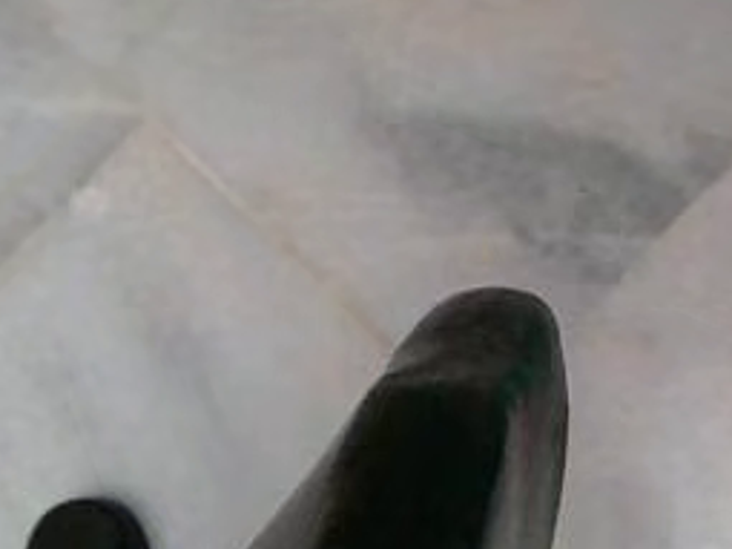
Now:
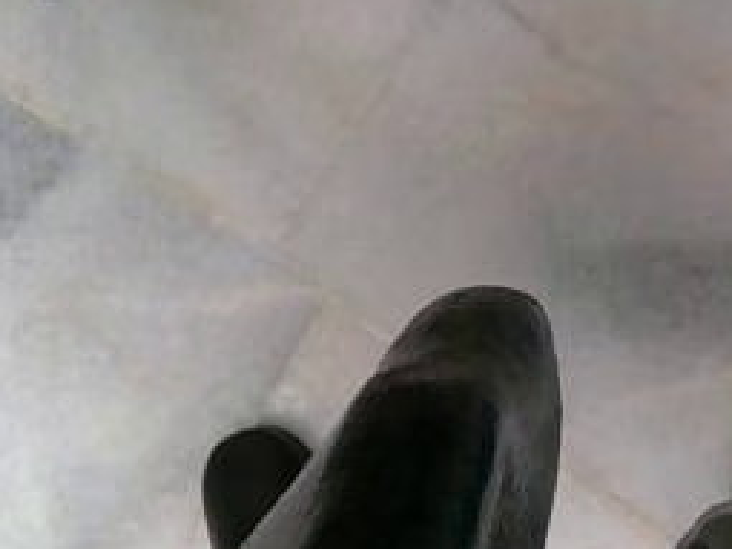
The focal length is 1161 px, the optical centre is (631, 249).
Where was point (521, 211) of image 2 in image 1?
[340, 69]
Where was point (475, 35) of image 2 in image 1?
out of view
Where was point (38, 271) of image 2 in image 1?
out of view
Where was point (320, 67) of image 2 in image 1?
out of view
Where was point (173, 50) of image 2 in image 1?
out of view
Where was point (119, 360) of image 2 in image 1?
out of view
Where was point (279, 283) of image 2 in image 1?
[105, 95]
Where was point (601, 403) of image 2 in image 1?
[379, 245]
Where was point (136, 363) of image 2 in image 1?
out of view
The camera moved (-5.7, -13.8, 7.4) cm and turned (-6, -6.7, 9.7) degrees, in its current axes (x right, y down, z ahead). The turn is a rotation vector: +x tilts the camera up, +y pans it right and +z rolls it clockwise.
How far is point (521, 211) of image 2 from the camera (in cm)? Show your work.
Match in image 1: (340, 69)
Lens distortion: small
With the camera's turn undone = (340, 69) rotated by (6, 6.7, -9.7) degrees = (440, -11)
Disparity in y = -11 - 211 = -222 px
Pixels from centre = -11 - 249 = -260 px
Depth = (focal length · move down - pixels from centre · move ahead) / disparity = (1161 · (-13.8) - (-260) · 7.4) / (-222) = (-16021.8 - (-1924)) / (-222) = -14097.8 / (-222) = 63.5 cm
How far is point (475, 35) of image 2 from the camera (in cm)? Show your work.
Match in image 1: out of view, so can't triangulate
Estimated depth ≈ 64.2 cm
